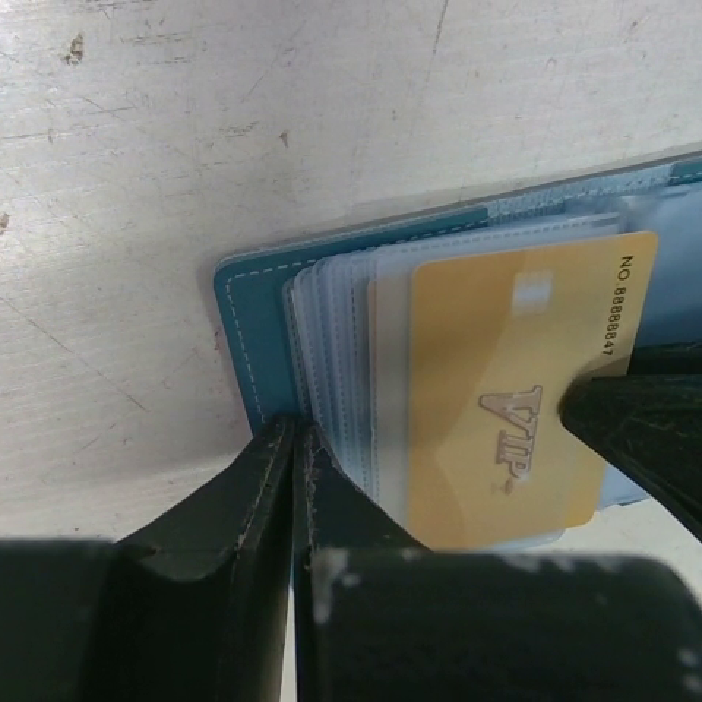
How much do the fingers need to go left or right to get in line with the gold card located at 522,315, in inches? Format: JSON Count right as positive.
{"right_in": 1.9}
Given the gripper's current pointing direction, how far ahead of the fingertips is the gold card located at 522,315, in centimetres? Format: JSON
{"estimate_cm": 1.2}
